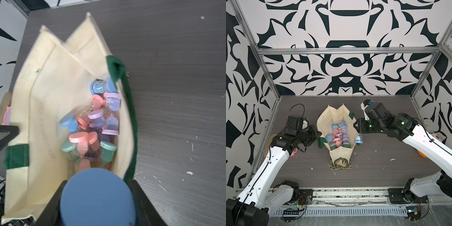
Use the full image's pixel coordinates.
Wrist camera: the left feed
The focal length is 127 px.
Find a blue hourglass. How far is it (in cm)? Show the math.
Position in the image: (96, 205)
Edges: (61, 196), (132, 196)
Size in pixels = 132 - 61 = 71 px
Real size ≈ 4.1 cm
Depth = focal length × real size / size in pixels = 127 × 4.1 / 71 = 7.3 cm
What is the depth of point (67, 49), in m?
0.218
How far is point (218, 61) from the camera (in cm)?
31.5
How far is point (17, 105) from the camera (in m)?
0.247
